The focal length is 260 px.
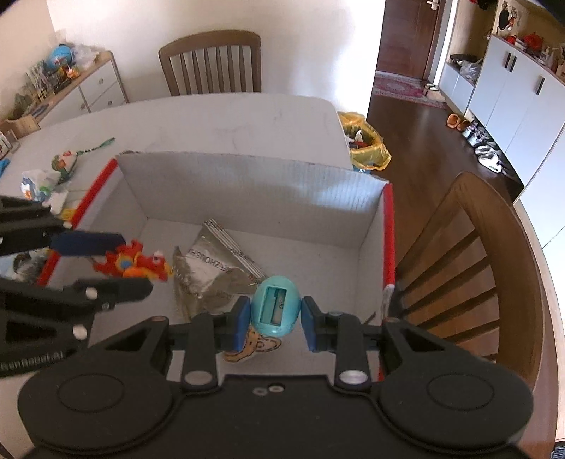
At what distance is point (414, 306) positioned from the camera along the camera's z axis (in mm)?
541

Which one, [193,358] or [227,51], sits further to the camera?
[227,51]

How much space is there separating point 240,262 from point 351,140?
1.128 meters

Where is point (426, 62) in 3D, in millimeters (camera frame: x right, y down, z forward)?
(1627, -1954, 2034)

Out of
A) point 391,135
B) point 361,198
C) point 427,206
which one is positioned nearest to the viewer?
point 361,198

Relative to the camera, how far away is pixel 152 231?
12.16 inches

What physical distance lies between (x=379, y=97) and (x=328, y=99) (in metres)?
1.206

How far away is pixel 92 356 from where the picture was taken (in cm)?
5.4

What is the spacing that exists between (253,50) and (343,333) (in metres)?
1.140

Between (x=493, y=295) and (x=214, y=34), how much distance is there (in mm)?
1234

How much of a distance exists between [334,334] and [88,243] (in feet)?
0.530

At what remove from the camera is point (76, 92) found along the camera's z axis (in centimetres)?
73.2

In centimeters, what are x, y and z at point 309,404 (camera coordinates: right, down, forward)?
(0.7, 3.5, 4.9)

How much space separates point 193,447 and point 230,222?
270 mm

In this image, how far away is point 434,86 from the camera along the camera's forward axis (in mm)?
2018

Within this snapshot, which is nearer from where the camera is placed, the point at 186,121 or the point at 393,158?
the point at 186,121

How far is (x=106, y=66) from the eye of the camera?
2.850 ft

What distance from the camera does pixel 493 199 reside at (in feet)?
1.013

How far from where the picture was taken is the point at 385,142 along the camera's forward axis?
63.33 inches

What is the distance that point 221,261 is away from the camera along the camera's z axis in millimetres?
244

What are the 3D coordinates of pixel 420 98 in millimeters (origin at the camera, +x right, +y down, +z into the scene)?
(1388, -1383, 2000)

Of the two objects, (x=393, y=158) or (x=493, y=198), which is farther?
(x=393, y=158)

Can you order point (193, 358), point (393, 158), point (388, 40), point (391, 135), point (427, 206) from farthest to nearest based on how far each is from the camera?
point (388, 40)
point (391, 135)
point (393, 158)
point (427, 206)
point (193, 358)
